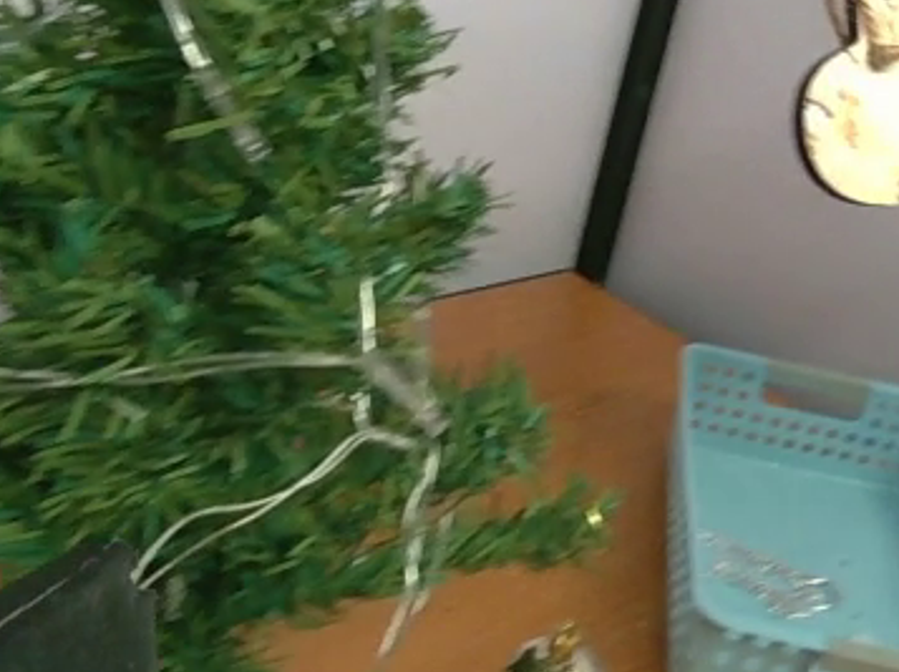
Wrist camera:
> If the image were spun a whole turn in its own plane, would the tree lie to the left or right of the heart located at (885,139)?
left
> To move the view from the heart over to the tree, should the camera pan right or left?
left
